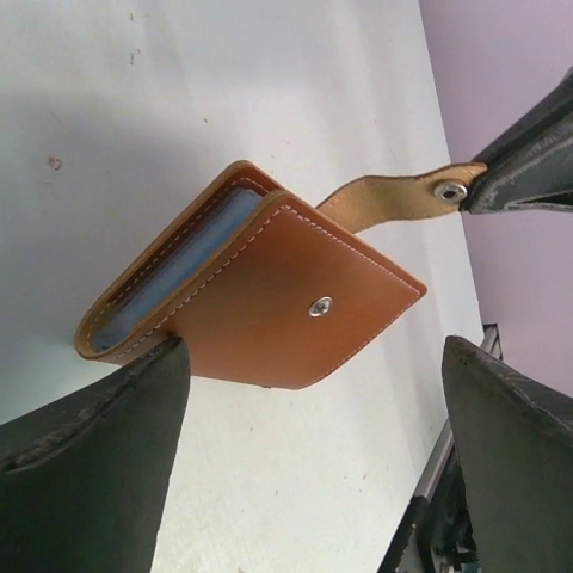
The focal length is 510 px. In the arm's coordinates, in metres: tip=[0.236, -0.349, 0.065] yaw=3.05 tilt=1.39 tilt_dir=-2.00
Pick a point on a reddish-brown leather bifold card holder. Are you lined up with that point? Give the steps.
Reddish-brown leather bifold card holder: at (256, 281)
Going straight down, the gripper lands at: (226, 358)
Offset right in the picture ≈ -0.018 m (measured parallel to the ground, though from here the point appears right of the landing spot)
Offset up in the picture ≈ 0.017 m
Picture right, in the arm's axes = (cos(yaw), sin(yaw)) = (cos(3.05), sin(3.05)) = (-0.996, 0.091)
Picture up, in the arm's axes = (-sin(yaw), cos(yaw)) = (-0.091, -0.996)
Move = offset right * picture right + offset up * picture up = -0.018 * (-0.996, 0.091) + 0.017 * (-0.091, -0.996) = (0.016, -0.019) m
Target = tip + move = (0.236, -0.349) + (0.016, -0.019) = (0.252, -0.368) m
Distance to move = sqrt(0.016^2 + (-0.019)^2) = 0.025 m
Lined up (within 0.02 m)? 0.025 >= 0.02, so no
